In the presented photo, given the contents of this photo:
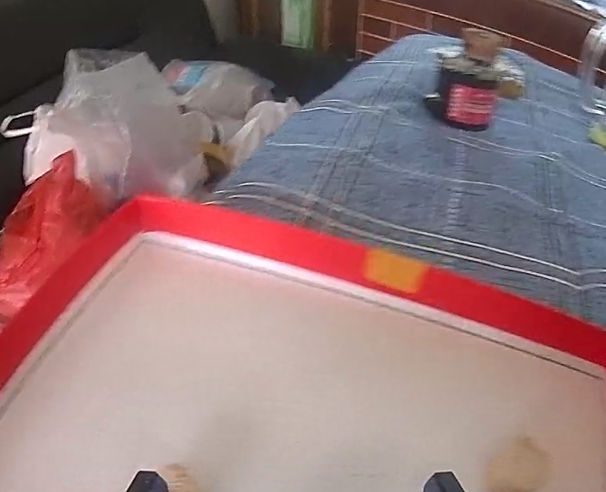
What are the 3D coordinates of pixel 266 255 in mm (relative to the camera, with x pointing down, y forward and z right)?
(4, 235, -18)

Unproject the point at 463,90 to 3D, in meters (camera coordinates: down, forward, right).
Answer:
(-0.139, 0.387, 0.135)

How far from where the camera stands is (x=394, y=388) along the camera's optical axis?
7.38 inches

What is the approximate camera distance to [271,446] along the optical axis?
6.40 inches

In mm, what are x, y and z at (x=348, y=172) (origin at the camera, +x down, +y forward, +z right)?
(-50, 322, 30)

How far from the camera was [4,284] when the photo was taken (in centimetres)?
50.6

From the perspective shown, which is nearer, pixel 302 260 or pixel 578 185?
pixel 302 260

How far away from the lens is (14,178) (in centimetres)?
78.3

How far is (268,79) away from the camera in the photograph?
1061mm

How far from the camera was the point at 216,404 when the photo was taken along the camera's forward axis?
17.4 centimetres

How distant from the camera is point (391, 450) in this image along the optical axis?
0.165m

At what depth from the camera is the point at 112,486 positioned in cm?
14.2

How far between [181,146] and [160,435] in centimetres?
61.8

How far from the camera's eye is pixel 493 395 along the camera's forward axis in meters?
0.189

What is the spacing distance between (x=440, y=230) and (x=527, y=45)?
86.0cm

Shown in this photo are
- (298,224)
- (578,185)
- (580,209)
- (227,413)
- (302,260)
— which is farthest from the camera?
(578,185)

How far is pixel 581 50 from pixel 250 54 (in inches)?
31.60

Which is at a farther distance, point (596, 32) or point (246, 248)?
point (596, 32)

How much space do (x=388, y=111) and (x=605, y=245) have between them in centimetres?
20.7

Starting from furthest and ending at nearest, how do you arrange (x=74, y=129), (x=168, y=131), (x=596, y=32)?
(x=168, y=131), (x=74, y=129), (x=596, y=32)

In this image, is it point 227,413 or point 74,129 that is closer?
point 227,413

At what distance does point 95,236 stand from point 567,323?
221 millimetres

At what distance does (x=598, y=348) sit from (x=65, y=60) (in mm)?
1021
